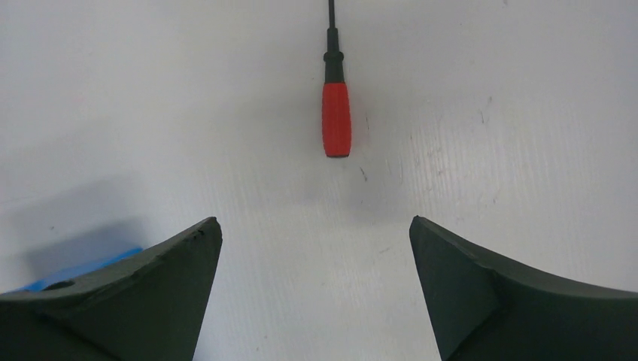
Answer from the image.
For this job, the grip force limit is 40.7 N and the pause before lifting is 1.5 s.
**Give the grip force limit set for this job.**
40.7 N

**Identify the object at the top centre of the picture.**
It is a screwdriver with a red and black handle.

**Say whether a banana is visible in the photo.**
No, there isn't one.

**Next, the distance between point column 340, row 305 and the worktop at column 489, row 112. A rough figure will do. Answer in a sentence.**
From point column 340, row 305 to the worktop at column 489, row 112 it is 21 cm.

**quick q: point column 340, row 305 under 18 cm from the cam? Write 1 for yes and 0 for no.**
0

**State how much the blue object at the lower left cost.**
Can't tell from the photo.

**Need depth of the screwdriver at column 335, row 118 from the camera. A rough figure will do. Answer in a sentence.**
The depth at the screwdriver at column 335, row 118 is 26 cm.

